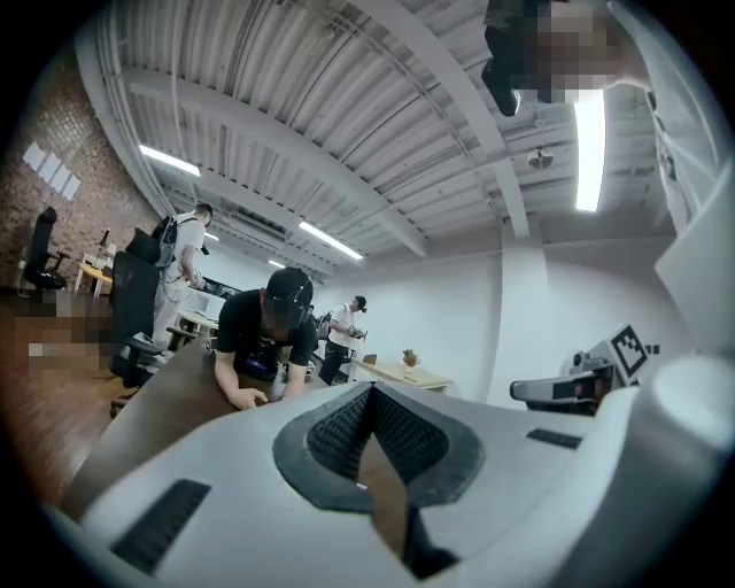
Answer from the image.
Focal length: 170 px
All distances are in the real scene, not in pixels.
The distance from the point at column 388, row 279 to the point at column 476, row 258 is 1.70m.
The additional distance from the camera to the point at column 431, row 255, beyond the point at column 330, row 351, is 0.76m.
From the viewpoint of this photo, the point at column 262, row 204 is 2.70m away.
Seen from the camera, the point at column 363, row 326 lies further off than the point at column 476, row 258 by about 1.34m.
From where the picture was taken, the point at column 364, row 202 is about 2.11m away.
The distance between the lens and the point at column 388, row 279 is 3.51m.
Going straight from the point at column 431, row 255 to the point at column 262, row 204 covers 3.21m.
